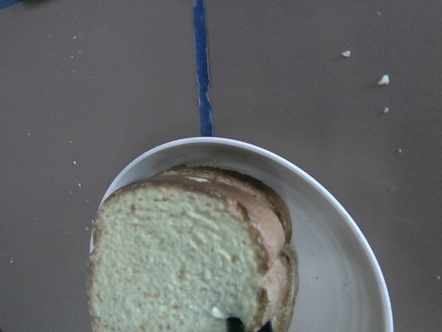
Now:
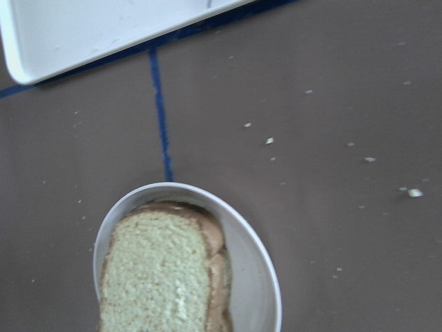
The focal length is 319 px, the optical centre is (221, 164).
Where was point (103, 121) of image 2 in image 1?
[113, 49]
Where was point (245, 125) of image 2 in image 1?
[342, 54]
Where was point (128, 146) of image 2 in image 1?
[148, 87]
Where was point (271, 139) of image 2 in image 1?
[388, 77]
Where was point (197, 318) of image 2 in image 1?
out of view
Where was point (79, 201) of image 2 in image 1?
[74, 162]
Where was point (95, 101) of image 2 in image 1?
[103, 19]
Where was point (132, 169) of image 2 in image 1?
[152, 120]
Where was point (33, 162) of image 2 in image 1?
[15, 107]
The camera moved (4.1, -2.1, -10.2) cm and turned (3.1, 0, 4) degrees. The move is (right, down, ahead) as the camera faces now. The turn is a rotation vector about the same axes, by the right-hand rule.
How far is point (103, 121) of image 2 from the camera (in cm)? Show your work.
In image 1: (113, 49)
Lens distortion: small
Corrected for the turn = (113, 49) rotated by (-3.1, 0, -4) degrees = (108, 76)
Disparity in y = 76 - 121 = -45 px
Pixels from centre = 76 - 164 = -88 px
Depth = (focal length * move down - pixels from centre * move ahead) / disparity = (319 * (-2.1) - (-88) * (-10.2)) / (-45) = (-669.9 - 897.6) / (-45) = -1567.5 / (-45) = 34.8 cm
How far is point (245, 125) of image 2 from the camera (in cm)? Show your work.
In image 1: (342, 54)
Lens distortion: small
Corrected for the turn = (342, 54) rotated by (-3.1, 0, -4) degrees = (333, 65)
Disparity in x = 333 - 245 = 88 px
Pixels from centre = 333 - 221 = 112 px
Depth = (focal length * move right - pixels from centre * move ahead) / disparity = (319 * 4.1 - 112 * (-10.2)) / 88 = (1307.9 - (-1142.4)) / 88 = 2450.3 / 88 = 27.8 cm
